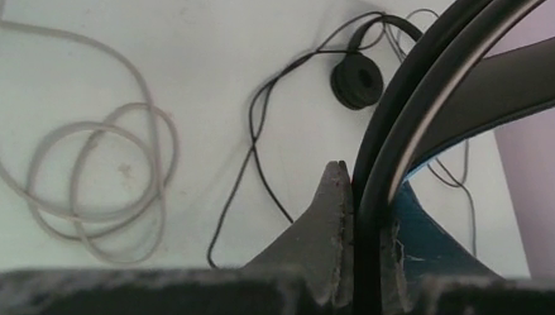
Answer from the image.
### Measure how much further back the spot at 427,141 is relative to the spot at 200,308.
7 cm

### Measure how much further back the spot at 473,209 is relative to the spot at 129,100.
24 cm

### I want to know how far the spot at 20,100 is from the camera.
48 cm

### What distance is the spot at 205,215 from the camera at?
55 cm

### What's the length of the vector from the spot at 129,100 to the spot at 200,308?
52 cm

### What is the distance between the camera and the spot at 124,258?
50 cm

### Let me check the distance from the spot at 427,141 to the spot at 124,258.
43 cm

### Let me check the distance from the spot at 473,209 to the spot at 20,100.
59 cm

